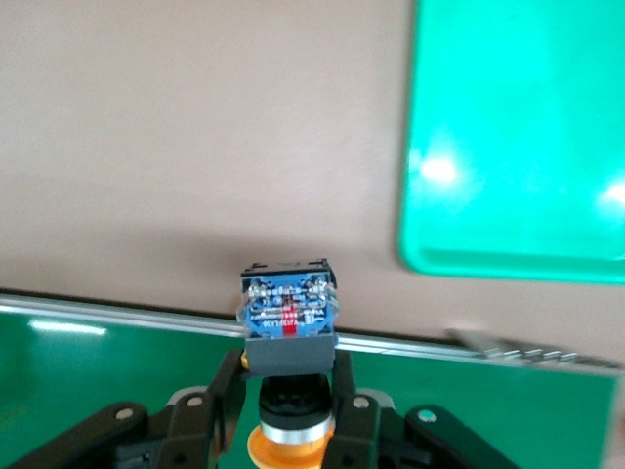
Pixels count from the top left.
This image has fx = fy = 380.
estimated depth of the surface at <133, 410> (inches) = 4.4
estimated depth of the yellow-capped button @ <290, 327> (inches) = 5.3
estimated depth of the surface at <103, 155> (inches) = 12.9
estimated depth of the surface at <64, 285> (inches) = 13.3
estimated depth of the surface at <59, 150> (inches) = 12.9
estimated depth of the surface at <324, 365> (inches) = 5.4
